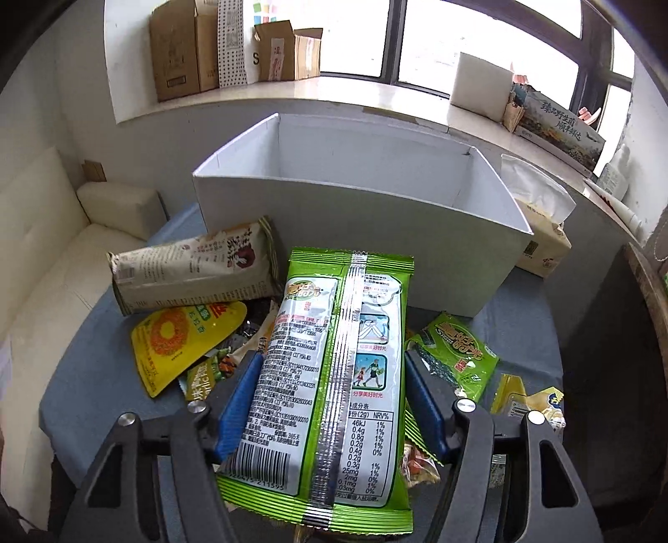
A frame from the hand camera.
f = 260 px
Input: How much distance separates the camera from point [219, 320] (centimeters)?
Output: It's 20.7 centimeters away.
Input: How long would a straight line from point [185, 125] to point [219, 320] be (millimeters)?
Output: About 534 millimeters.
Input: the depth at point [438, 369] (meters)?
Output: Estimated at 0.163 meters.
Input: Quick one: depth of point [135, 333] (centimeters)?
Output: Looks like 21.1 centimeters.
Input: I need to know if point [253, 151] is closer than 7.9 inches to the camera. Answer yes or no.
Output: no
